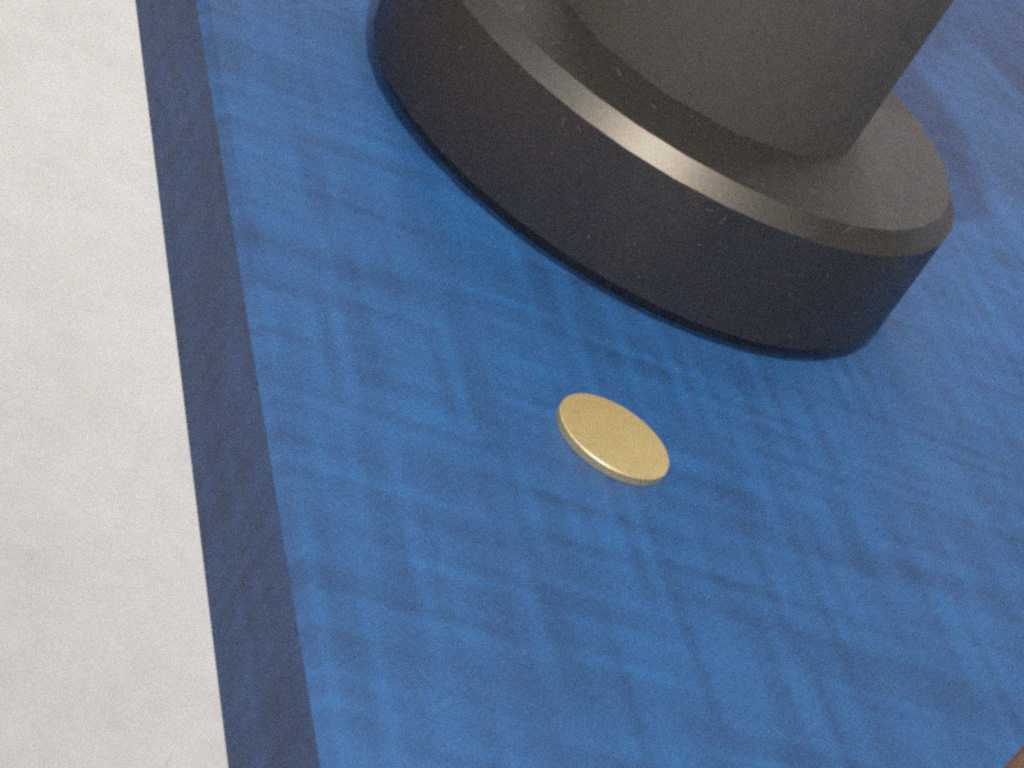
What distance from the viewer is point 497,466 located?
0.43m

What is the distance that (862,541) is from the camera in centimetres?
47.9

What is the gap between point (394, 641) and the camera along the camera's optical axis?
1.227 ft

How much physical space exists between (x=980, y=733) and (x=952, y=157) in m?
0.28

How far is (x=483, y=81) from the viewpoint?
502 millimetres

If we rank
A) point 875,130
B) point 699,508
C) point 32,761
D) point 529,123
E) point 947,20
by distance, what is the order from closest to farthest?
point 699,508, point 529,123, point 875,130, point 947,20, point 32,761

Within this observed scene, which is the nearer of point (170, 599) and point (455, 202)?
point (455, 202)

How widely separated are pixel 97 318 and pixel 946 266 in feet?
3.67

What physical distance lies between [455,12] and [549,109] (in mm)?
33

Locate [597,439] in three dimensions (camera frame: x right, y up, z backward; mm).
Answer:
(16, -10, -452)

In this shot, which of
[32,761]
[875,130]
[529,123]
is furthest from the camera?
[32,761]

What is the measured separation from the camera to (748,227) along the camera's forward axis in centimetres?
49.6

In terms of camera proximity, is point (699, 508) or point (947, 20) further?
point (947, 20)

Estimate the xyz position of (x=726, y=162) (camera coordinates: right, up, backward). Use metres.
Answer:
(0.044, 0.046, -0.500)

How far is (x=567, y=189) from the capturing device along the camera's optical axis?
49.7 centimetres

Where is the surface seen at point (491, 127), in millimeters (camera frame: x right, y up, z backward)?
(-4, 53, -502)

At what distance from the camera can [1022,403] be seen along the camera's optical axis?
575 millimetres

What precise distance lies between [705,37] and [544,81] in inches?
1.49

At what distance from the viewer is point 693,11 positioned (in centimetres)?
50.6

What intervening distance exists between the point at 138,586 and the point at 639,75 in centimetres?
99.9

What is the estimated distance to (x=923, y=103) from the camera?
2.343 feet

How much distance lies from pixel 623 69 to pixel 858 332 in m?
0.08

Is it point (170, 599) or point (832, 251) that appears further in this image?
point (170, 599)
